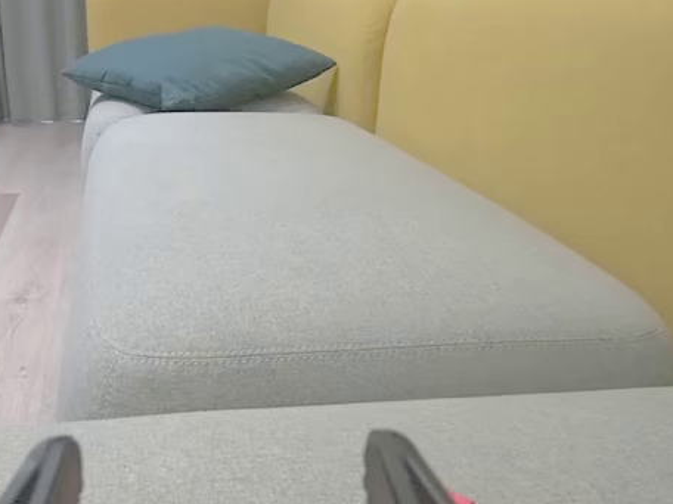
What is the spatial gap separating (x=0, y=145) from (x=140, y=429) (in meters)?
2.91

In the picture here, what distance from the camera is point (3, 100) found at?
136.39 inches

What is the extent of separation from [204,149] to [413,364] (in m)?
0.67

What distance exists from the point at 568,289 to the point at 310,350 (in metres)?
0.27

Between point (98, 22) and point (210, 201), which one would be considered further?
point (98, 22)

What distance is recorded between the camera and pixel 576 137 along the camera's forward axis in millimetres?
961

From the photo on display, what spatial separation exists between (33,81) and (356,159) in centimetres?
284.4

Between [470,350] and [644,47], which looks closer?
[470,350]

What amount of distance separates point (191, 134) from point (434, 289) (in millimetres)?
726

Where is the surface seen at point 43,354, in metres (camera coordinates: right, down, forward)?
(-0.525, 0.177, 1.233)

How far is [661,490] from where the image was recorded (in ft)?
1.20

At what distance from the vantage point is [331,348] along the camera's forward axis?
23.65 inches

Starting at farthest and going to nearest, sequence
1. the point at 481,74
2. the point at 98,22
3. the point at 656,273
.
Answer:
the point at 98,22, the point at 481,74, the point at 656,273

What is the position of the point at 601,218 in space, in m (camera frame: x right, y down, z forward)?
(0.297, -0.033, 0.896)

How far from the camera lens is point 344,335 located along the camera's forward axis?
613mm

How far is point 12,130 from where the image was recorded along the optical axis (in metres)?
3.28

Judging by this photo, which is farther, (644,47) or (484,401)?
(644,47)

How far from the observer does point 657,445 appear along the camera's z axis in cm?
41.1

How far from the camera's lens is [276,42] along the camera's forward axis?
6.075 ft

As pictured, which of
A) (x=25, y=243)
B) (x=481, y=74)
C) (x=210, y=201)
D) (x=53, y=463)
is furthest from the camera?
(x=25, y=243)

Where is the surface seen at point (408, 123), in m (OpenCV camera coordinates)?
(0.129, -0.238, 1.477)

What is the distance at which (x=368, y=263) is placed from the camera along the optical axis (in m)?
0.71

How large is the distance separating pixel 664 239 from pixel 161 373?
0.53 meters
